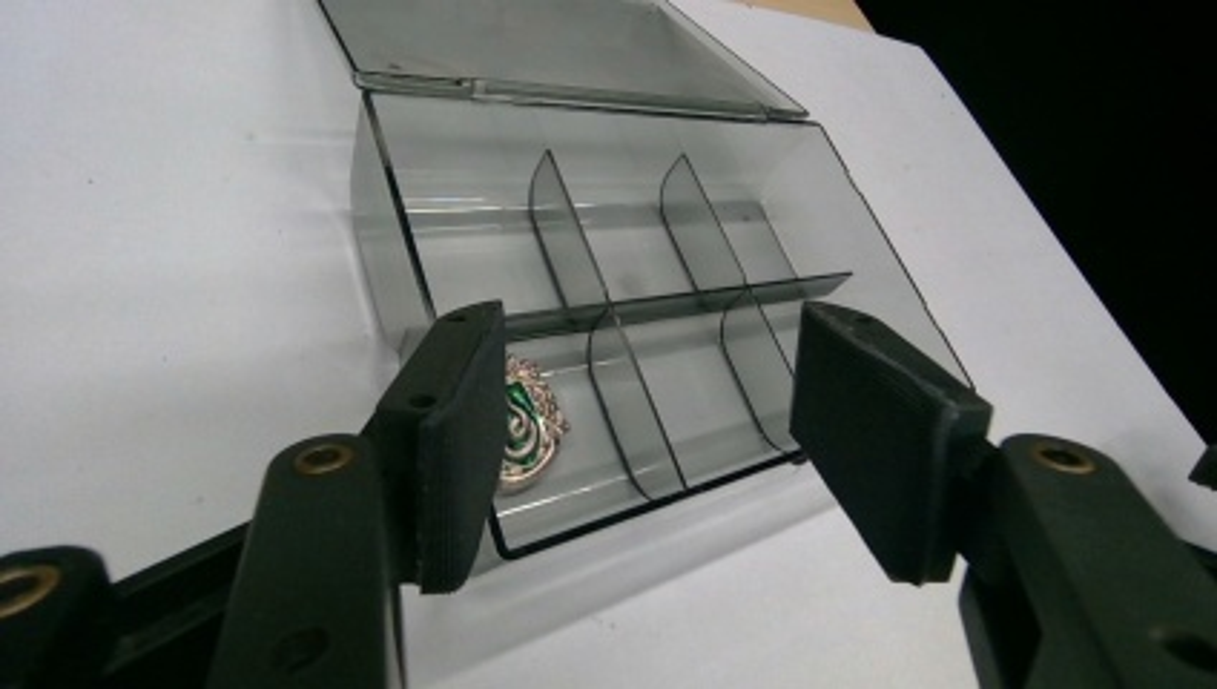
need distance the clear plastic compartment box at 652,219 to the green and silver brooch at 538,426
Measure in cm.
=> roughly 10.8 cm
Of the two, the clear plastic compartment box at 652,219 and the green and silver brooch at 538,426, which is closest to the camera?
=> the green and silver brooch
